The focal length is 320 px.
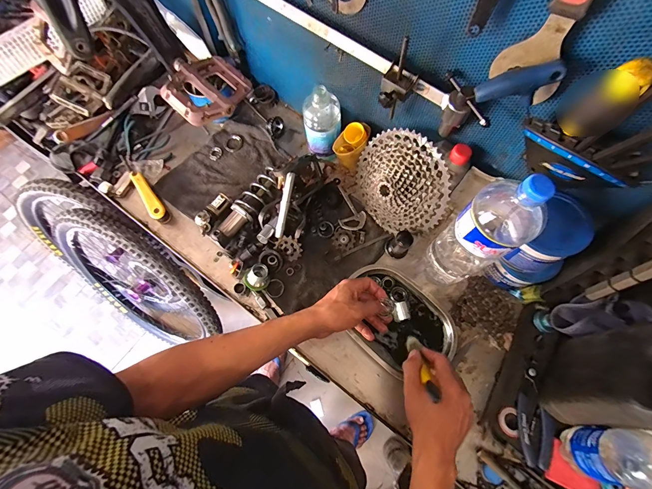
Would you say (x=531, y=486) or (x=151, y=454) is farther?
(x=531, y=486)

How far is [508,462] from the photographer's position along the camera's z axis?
19.68 inches

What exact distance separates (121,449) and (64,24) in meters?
0.459

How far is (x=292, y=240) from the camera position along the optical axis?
0.608 m

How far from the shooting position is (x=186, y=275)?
955 millimetres

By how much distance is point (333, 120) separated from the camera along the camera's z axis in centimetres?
61.8

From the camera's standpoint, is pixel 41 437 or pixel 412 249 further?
pixel 412 249

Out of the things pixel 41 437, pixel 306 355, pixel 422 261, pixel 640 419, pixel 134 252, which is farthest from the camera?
pixel 134 252

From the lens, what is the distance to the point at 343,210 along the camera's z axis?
2.194 ft

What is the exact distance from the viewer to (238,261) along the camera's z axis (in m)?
0.609

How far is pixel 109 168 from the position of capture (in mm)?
692

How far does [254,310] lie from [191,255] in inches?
6.79

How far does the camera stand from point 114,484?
0.646 ft

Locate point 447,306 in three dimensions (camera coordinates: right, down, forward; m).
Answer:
(0.233, 0.119, 0.609)

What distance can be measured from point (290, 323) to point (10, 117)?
2.579ft

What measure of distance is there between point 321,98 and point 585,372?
593mm

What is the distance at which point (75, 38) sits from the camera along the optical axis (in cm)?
38.1

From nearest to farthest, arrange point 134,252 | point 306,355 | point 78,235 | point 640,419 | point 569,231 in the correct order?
point 640,419
point 569,231
point 306,355
point 134,252
point 78,235

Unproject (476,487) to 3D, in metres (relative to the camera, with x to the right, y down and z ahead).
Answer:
(0.238, 0.386, 0.502)

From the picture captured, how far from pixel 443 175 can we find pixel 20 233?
6.587ft

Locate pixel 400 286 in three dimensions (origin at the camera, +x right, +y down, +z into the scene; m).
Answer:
(0.143, 0.080, 0.605)

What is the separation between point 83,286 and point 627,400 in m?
1.858

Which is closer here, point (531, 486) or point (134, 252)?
point (531, 486)
